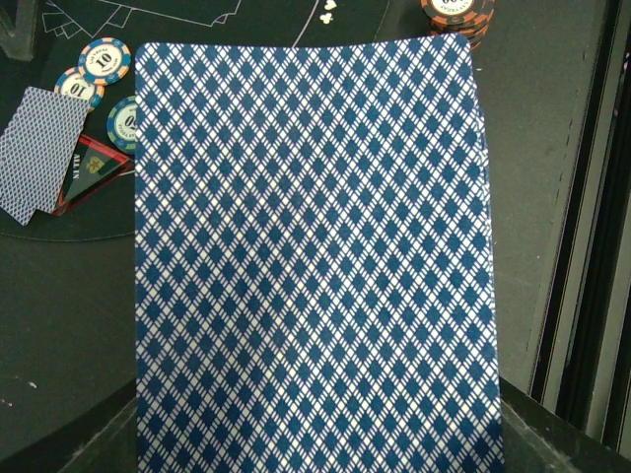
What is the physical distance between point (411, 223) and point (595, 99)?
260 millimetres

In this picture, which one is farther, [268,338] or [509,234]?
[509,234]

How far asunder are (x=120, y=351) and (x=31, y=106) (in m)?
0.196

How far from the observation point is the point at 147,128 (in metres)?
0.069

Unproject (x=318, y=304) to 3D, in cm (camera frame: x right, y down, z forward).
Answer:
(0.0, 1.2, 6.9)

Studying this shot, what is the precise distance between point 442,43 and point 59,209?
11.70 inches

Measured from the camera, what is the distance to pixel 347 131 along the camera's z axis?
7.1 cm

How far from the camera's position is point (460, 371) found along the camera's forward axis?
68 millimetres

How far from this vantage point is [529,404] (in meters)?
0.067

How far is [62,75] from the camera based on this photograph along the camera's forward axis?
296 millimetres

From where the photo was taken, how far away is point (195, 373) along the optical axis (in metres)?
0.068

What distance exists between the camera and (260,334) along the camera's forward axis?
6.9cm

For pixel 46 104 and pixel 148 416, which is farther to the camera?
pixel 46 104

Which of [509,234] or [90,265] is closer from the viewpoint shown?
[509,234]

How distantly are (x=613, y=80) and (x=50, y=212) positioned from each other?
15.56 inches

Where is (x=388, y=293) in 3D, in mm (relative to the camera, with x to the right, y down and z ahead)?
(13, 10, 69)

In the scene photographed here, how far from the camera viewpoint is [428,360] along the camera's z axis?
6.8cm

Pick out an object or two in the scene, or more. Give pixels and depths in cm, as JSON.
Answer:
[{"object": "top card", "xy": [311, 256], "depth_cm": 7.0}]
